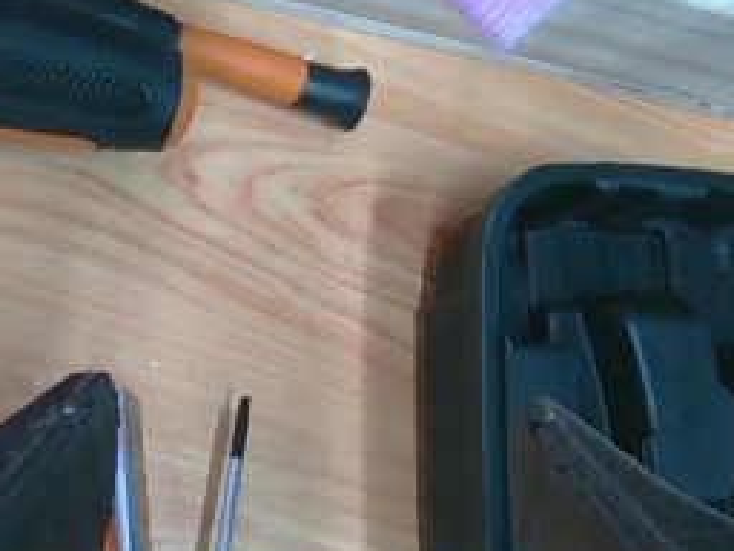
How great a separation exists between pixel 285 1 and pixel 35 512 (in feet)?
0.62

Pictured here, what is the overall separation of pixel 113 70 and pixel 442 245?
10.3 cm

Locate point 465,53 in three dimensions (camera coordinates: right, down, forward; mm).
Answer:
(26, -59, 301)

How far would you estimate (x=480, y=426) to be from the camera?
24.1 cm

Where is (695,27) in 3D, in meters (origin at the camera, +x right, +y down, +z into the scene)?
(0.084, -0.064, 0.291)

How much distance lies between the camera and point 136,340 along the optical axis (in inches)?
9.49

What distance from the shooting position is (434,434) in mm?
258

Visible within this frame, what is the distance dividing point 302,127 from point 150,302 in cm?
6.0

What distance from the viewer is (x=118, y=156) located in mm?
247

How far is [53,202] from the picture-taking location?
237 mm

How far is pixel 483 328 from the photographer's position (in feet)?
0.81

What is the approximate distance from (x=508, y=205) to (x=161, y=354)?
0.09 m

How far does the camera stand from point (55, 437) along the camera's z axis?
0.390ft

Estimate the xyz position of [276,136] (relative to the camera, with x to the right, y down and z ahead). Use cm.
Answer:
(-2.2, -3.3, 26.9)

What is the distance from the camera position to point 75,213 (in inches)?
9.43

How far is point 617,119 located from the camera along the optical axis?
330 mm
